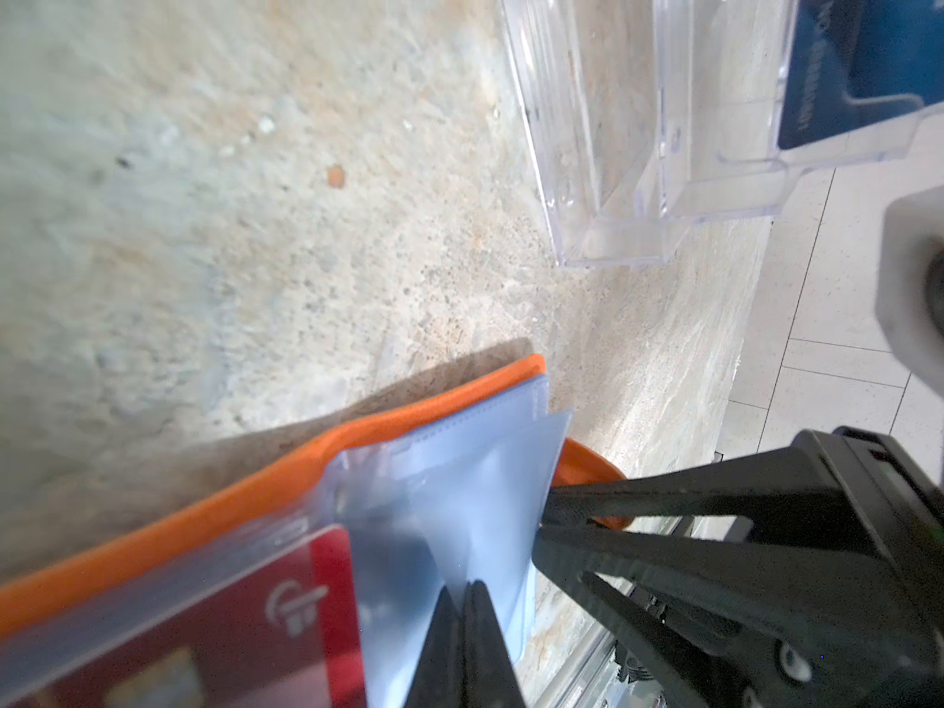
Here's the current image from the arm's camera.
Operator: If the blue credit card located at (885, 57) were perfectly sharp in this shot, would any blur on the red credit card located at (264, 645) come from it being behind the focus or in front of the focus?
Robot: in front of the focus
Operator: Would turning the camera to the left make the blue credit card located at (885, 57) drift toward the edge of the frame?
Robot: yes
Operator: Pulling the red credit card located at (264, 645) toward the side edge of the photo it's closest to: right or left?
Robot: left
Operator: If this photo were flipped vertically, top to bottom, would the blue credit card located at (885, 57) be on the left or right side of the red credit card located at (264, 645)?
Robot: right
Operator: Does the red credit card located at (264, 645) fail to be nearer the camera than the blue credit card located at (885, 57)?
Robot: no
